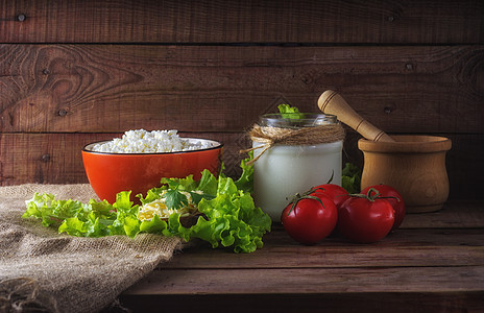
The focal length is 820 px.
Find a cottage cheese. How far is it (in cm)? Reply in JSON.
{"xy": [150, 143], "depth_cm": 97.6}
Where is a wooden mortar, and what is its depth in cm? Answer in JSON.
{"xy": [397, 159], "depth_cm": 99.1}
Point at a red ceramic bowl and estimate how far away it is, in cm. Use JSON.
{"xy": [145, 168], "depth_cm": 95.8}
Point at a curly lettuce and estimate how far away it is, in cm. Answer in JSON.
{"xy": [206, 224], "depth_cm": 85.2}
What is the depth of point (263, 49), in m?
1.109
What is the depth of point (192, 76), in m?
1.118
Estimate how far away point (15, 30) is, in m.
1.107
